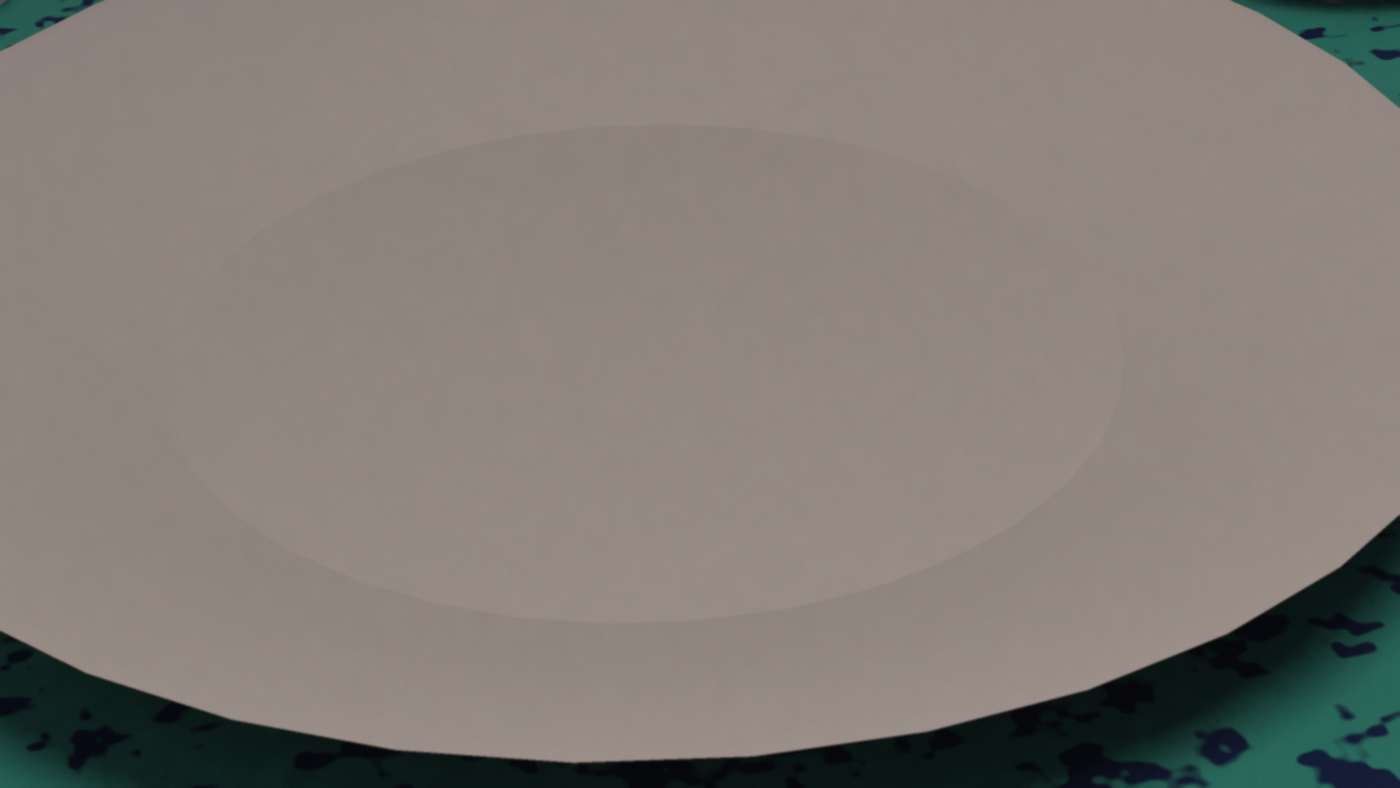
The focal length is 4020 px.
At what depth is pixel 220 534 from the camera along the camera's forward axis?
49.3 cm

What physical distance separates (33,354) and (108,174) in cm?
4.6

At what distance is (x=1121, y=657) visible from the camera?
44.6cm

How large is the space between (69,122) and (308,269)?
0.145ft

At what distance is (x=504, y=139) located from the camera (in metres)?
0.584

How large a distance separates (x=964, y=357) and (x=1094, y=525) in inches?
1.91

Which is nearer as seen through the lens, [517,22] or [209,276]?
[209,276]

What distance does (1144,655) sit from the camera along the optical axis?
0.446 meters

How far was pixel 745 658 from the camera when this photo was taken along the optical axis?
0.462 meters

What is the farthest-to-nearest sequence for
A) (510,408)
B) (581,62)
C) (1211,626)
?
(581,62) → (510,408) → (1211,626)

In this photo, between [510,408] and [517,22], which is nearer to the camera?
[510,408]

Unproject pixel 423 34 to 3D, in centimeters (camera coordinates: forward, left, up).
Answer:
(59.6, 4.1, 5.3)

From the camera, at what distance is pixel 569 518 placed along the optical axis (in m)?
0.499

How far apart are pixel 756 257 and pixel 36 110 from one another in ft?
0.344

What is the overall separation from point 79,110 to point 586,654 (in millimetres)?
147

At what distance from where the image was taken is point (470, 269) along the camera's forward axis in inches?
21.73

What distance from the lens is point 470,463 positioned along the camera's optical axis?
510 mm

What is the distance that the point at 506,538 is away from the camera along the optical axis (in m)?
0.495

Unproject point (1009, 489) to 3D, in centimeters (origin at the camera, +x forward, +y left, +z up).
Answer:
(50.3, -3.9, -1.2)

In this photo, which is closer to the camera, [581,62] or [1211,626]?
[1211,626]

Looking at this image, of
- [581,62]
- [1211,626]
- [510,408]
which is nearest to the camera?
[1211,626]

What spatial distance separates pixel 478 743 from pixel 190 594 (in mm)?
54

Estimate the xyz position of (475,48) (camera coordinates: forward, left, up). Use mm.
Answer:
(595, 33, 51)
